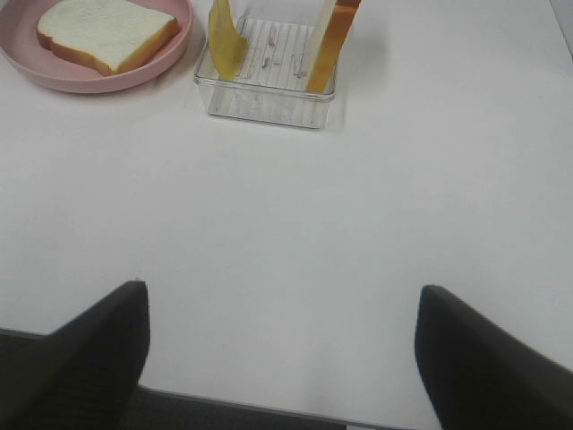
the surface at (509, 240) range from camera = 0.382 meters
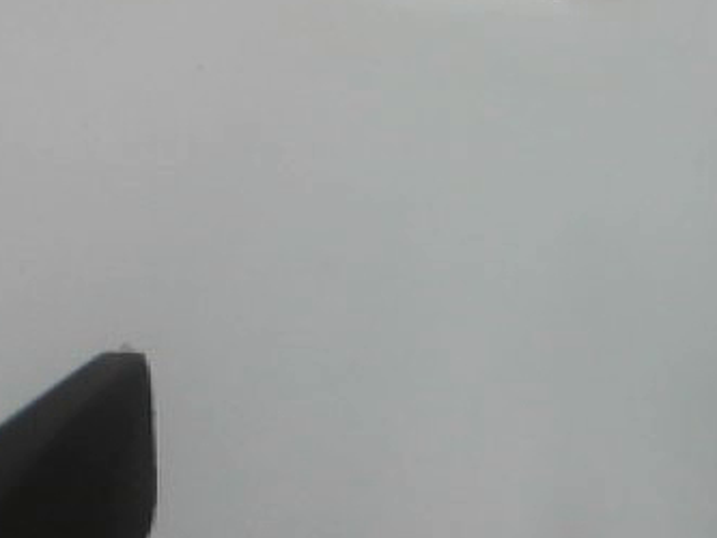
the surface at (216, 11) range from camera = 0.431 meters
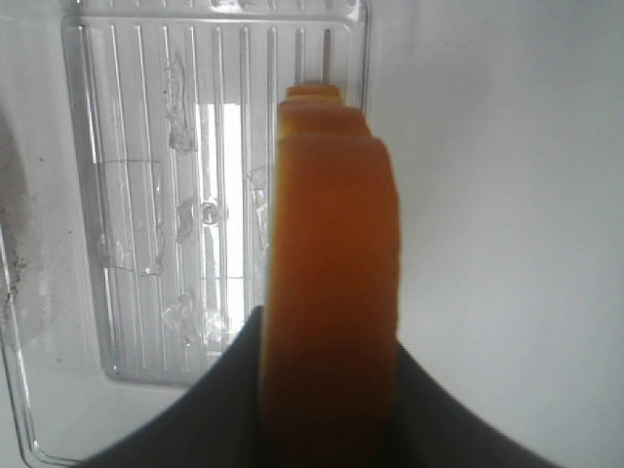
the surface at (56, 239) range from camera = 0.228 meters
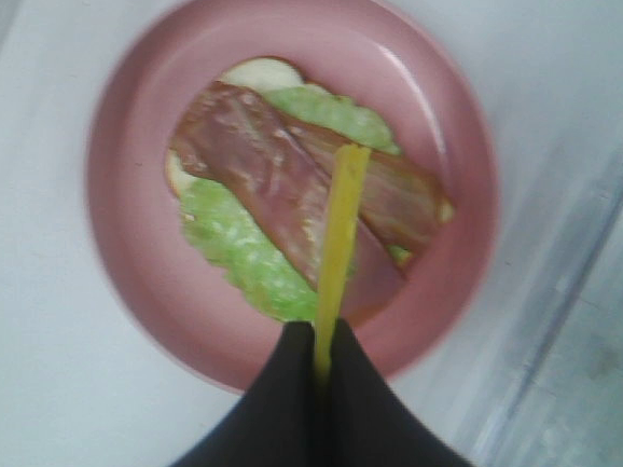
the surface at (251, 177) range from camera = 0.261 meters
